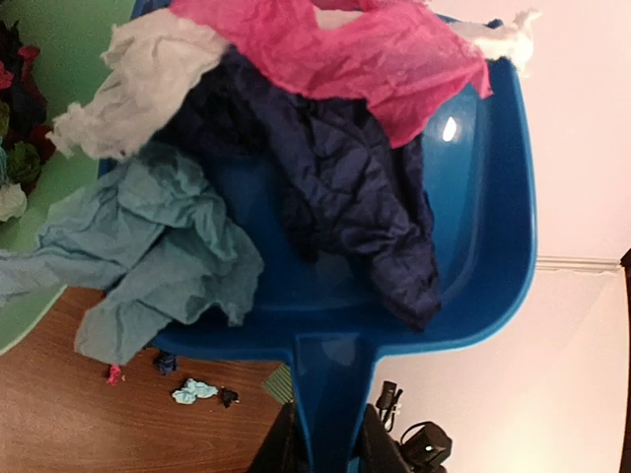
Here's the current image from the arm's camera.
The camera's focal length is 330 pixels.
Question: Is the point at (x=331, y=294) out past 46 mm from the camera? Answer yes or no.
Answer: yes

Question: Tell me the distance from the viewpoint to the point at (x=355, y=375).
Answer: 75 mm

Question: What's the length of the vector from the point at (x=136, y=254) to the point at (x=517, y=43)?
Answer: 121 mm

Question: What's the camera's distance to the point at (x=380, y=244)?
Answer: 76 mm

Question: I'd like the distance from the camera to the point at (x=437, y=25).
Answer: 57 mm

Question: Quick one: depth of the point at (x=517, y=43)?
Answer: 77 mm

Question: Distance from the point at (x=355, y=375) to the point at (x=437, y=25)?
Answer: 82 mm

